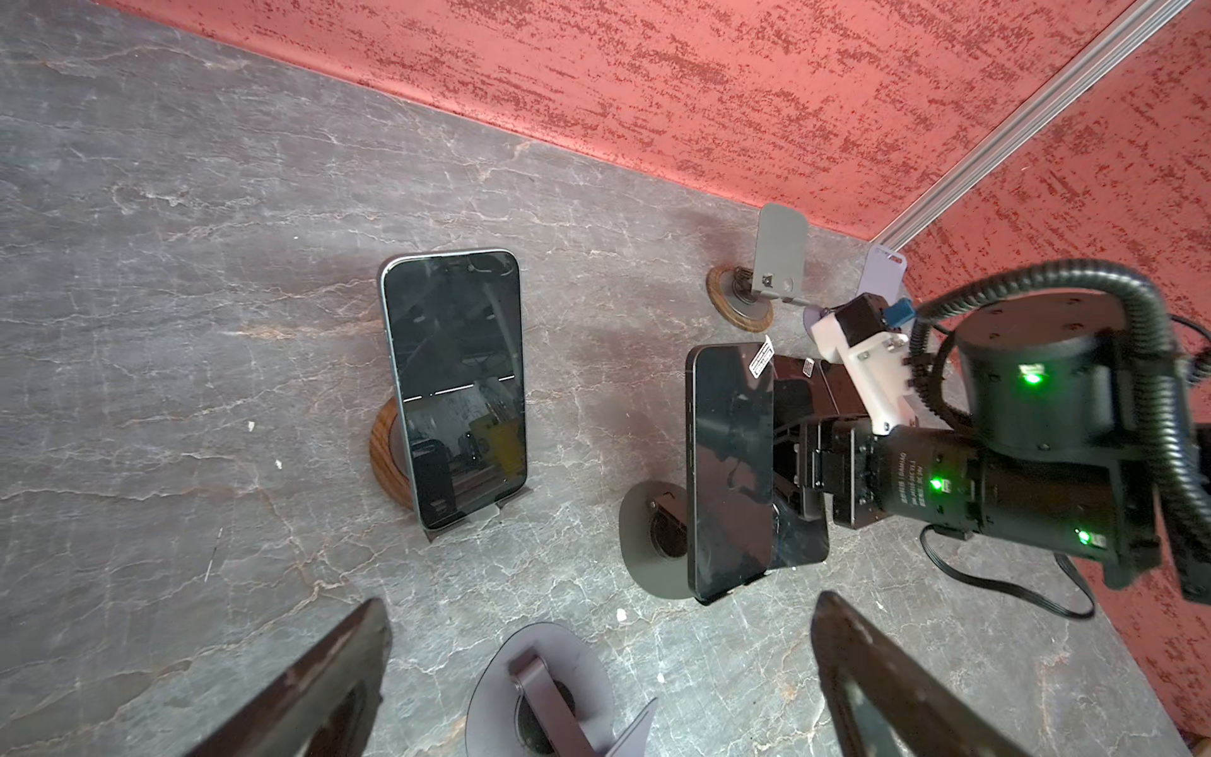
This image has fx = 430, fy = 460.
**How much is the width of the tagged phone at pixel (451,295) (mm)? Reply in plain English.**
About 69 mm across.

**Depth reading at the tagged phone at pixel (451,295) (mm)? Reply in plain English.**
211 mm or so.

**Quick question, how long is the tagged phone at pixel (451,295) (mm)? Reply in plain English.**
Best guess, 144 mm.

